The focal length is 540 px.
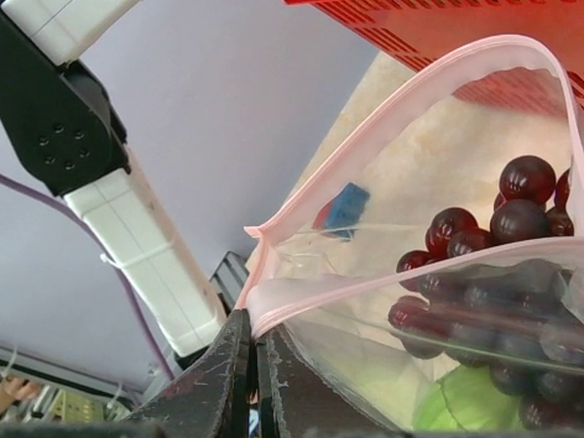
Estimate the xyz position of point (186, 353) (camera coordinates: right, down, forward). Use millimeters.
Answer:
(-99, 125, 489)

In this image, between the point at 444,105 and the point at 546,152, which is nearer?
the point at 546,152

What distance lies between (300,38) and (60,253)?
0.464 m

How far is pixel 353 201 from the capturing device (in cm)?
64.1

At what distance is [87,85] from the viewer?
1.247ft

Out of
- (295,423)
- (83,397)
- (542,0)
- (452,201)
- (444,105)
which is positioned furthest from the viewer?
(83,397)

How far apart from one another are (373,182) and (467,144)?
5.09 inches

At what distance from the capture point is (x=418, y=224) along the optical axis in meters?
0.558

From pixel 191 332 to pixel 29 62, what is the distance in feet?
0.855

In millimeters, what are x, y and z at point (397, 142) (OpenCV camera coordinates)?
(125, -90, 646)

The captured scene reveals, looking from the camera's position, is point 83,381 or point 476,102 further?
point 83,381

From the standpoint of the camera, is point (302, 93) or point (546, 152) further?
point (302, 93)

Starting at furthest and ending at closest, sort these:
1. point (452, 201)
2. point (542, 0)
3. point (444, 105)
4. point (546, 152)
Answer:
point (444, 105), point (452, 201), point (546, 152), point (542, 0)

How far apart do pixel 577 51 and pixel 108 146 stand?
30.0cm

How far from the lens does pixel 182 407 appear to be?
7.9 centimetres

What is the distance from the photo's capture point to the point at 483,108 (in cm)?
56.2

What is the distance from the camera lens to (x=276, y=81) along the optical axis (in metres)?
0.794

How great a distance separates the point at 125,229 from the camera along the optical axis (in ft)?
1.361

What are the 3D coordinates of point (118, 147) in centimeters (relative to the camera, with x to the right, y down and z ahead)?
(-12.5, -5.1, 38.1)

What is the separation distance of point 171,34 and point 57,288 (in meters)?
0.400

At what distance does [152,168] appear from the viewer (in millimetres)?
771

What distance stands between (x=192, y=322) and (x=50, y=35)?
260 millimetres

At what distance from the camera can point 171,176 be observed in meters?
0.784
